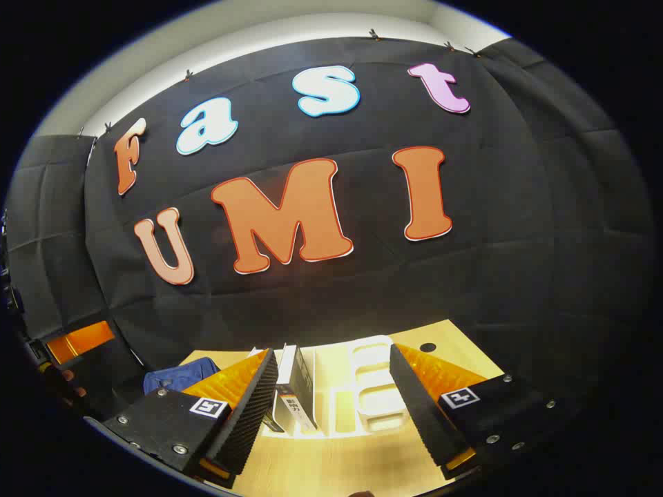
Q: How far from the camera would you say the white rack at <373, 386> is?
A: 0.346 m.
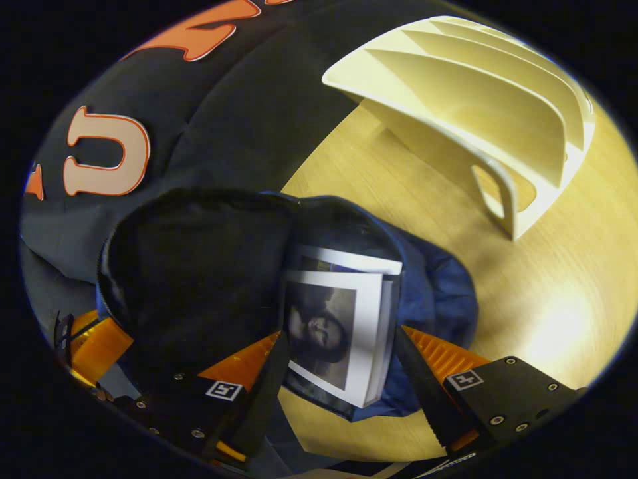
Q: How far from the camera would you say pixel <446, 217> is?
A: 0.223 m.
